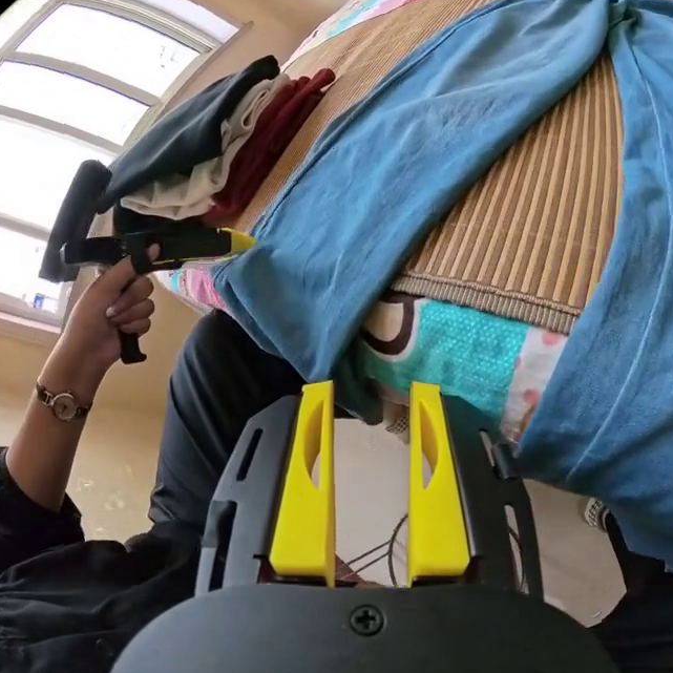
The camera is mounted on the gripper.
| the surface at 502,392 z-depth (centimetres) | 13.2 |
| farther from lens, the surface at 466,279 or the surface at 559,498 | surface at 559,498 |
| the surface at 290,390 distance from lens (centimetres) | 41.7 |
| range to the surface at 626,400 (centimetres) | 8.3 |
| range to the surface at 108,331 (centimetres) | 24.7 |
